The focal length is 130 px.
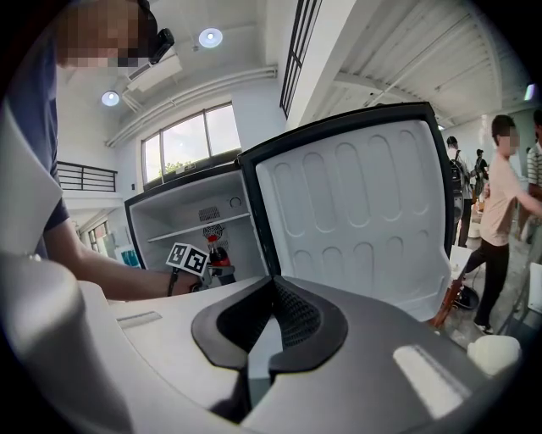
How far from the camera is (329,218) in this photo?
22.4cm

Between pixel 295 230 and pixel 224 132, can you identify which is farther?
pixel 224 132

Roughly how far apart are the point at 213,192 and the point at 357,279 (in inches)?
19.69

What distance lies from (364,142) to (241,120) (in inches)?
143.71

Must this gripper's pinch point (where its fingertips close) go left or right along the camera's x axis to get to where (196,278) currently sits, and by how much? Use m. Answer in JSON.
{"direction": "left", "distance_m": 0.187}

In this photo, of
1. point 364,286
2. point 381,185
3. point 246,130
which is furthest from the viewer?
point 246,130

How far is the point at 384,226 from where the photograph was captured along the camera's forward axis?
0.602ft

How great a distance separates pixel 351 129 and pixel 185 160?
4239 mm

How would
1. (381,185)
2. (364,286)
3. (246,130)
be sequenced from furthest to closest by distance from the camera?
1. (246,130)
2. (364,286)
3. (381,185)

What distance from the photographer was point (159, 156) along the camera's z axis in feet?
9.91

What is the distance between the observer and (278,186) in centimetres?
25.1

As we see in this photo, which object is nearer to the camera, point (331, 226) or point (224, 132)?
point (331, 226)

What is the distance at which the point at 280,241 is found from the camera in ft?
0.86

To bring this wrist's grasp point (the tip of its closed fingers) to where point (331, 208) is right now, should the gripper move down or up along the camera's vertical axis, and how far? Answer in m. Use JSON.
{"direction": "up", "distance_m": 0.063}

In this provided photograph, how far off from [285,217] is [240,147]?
3.26 meters

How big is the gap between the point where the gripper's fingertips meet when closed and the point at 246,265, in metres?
0.47

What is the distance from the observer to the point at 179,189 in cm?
29.3

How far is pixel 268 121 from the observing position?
9.324ft

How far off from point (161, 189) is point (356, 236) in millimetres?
477

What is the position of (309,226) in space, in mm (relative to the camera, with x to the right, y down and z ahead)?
(71, 24, 242)

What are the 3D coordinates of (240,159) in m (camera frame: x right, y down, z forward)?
(-0.071, -0.121, 0.267)

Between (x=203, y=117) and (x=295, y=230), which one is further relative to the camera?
(x=203, y=117)

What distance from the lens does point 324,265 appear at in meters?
0.24

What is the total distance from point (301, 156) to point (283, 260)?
0.21 meters

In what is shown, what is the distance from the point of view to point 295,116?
6.520 ft

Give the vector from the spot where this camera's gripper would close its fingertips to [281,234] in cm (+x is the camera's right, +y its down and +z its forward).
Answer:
(2.5, -1.1, 15.5)

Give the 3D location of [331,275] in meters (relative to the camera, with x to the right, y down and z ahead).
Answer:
(0.122, 0.127, 0.239)
